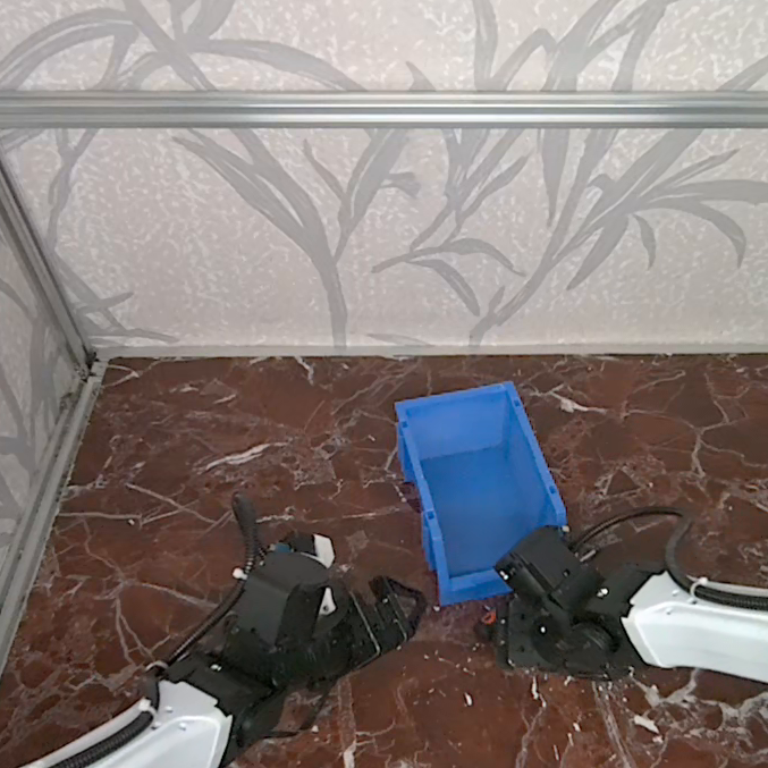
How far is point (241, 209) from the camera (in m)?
1.091
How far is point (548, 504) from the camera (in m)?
0.948
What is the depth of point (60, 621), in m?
0.967
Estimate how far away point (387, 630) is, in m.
0.784
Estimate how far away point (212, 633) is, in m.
0.686
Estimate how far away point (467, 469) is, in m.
1.104
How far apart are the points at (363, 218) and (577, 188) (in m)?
0.283
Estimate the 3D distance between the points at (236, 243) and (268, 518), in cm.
37.5
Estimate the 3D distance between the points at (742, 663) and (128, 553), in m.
0.739
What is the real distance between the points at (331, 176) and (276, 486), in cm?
40.2
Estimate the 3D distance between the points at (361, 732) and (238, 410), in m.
0.494
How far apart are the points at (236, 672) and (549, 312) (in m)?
0.756
